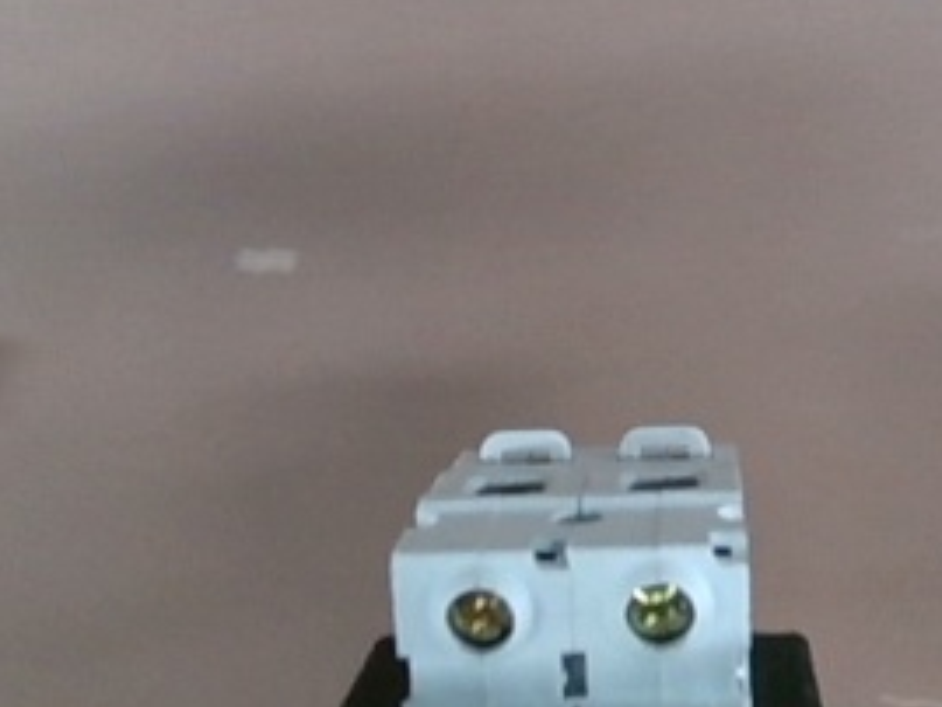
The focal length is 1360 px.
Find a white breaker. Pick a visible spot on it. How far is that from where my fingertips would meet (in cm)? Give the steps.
Where the fingertips would meet: pixel (587, 705), depth ≈ 16.4 cm
White breaker: pixel (572, 582), depth ≈ 13.4 cm
Ahead = object depth - fingertip depth = 13.4 - 16.4 = -3.0 cm
Right of the fingertips ≈ 0.0 cm
Down from the fingertips ≈ -2.3 cm
Straight-line distance = √(ahead² + right² + down²) = √((-3.0)² + 0.0² + (-2.3)²) = 3.8 cm
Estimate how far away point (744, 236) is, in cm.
25.9
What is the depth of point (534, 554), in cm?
13.4
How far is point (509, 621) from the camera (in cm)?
13.4
